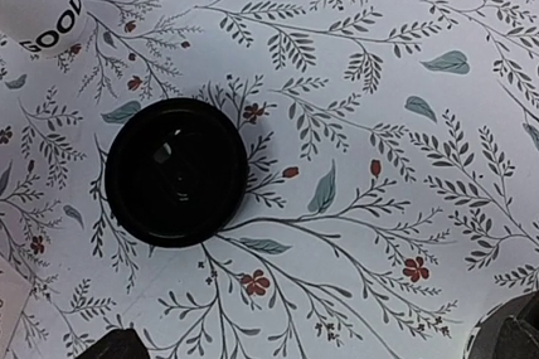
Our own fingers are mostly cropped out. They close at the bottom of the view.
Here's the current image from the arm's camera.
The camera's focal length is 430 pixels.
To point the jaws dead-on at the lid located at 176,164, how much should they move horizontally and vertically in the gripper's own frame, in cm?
You'd move 8.3 centimetres to the left and 3.7 centimetres down.

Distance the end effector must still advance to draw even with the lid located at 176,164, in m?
Close to 0.162 metres.

